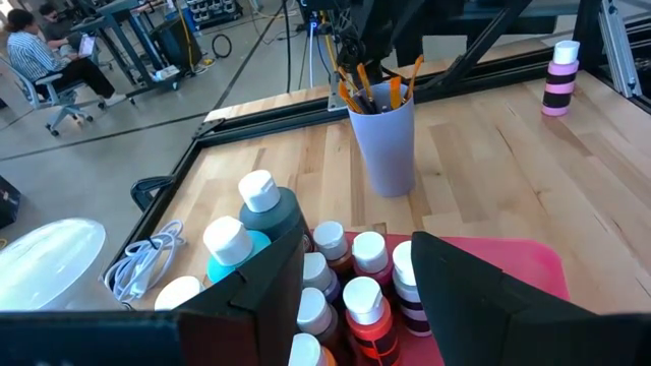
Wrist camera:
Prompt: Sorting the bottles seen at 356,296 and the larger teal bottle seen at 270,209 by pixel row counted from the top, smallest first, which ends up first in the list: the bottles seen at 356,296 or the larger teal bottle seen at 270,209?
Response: The larger teal bottle

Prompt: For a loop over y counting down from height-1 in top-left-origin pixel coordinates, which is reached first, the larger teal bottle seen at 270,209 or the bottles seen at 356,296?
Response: The bottles

